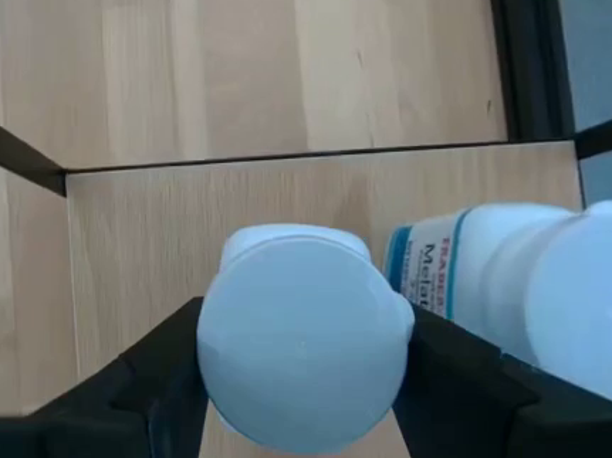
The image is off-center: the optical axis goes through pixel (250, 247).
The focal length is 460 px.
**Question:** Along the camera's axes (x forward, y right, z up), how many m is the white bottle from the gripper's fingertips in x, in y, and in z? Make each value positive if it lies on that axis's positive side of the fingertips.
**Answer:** [-0.027, -0.001, -0.001]

